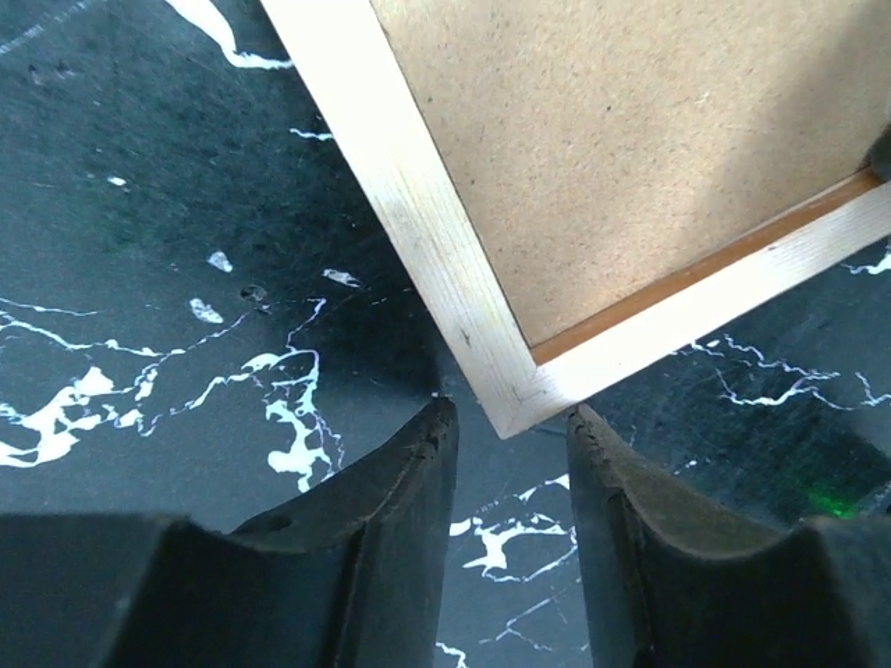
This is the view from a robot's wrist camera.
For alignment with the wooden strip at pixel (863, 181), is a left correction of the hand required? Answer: Nope
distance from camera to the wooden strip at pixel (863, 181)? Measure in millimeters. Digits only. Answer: 148
